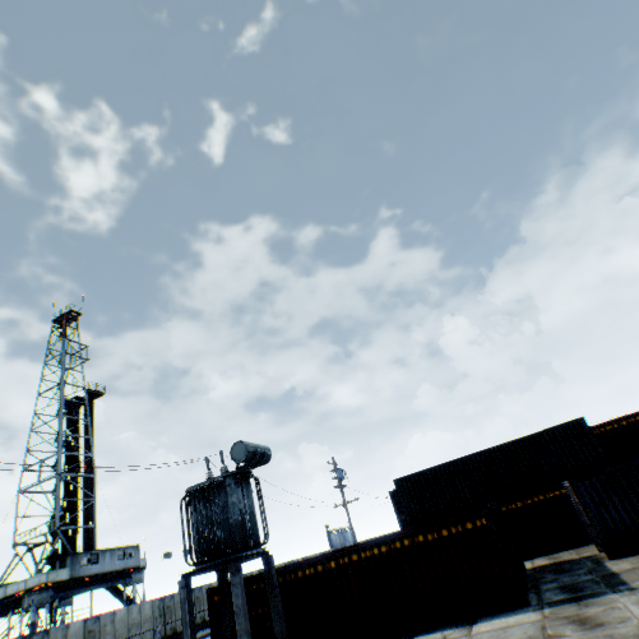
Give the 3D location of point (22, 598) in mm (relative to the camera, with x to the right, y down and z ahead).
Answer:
(-22273, 21073, 29708)

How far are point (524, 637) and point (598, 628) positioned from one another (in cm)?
171

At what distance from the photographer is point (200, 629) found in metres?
35.0

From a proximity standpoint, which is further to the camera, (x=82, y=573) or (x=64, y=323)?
(x=64, y=323)

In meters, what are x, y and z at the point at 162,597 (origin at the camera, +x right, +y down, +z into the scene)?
(-13.08, 23.30, 33.14)

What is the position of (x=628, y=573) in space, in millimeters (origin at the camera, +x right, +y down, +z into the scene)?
(9871, 8213, 12989)

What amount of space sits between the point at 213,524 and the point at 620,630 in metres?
12.2

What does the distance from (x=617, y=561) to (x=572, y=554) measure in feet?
16.1

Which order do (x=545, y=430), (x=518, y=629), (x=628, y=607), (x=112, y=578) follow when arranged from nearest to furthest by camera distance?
(x=628, y=607), (x=518, y=629), (x=545, y=430), (x=112, y=578)

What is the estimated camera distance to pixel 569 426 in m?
24.5

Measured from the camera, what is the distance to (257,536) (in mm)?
14610

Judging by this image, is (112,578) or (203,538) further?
(112,578)

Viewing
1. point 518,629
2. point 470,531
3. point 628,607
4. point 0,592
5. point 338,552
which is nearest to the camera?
point 628,607

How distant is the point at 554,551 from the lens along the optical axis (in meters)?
21.5

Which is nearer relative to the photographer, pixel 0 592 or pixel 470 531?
pixel 470 531

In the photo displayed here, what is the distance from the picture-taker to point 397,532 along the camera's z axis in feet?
49.1

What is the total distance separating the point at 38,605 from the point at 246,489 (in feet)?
89.8

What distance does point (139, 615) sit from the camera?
30.7m

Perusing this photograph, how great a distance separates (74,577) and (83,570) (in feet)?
2.74

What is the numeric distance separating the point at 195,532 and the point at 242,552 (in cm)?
232

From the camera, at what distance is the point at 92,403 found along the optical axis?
151 ft

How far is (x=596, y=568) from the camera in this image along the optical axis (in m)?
15.0

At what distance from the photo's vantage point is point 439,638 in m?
11.9
